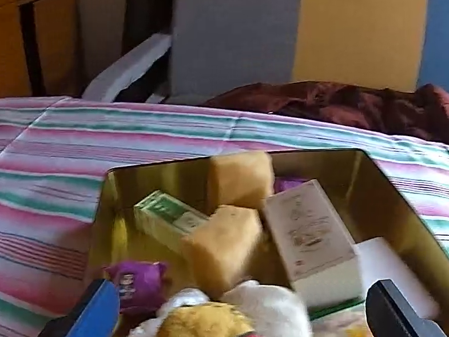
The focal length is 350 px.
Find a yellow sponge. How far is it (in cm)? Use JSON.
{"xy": [219, 248], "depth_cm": 24.2}
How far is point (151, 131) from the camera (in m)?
0.490
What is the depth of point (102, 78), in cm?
70.5
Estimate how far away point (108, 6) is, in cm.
121.8
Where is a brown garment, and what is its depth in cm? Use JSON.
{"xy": [425, 113], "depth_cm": 77.6}
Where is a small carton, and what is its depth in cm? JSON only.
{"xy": [311, 237], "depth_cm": 25.4}
